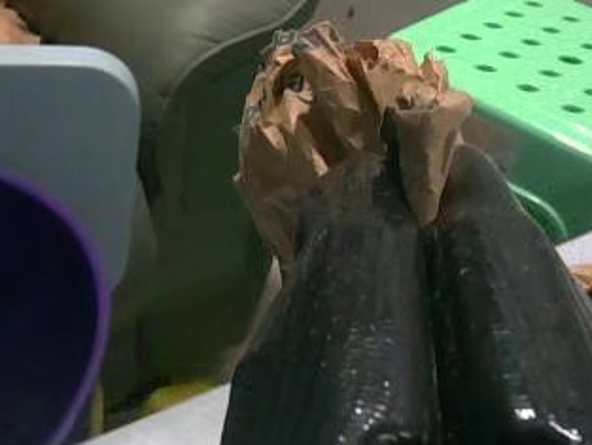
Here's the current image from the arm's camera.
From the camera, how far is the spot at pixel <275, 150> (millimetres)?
105
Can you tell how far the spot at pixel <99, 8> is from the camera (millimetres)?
806
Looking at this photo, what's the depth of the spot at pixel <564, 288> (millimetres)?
66
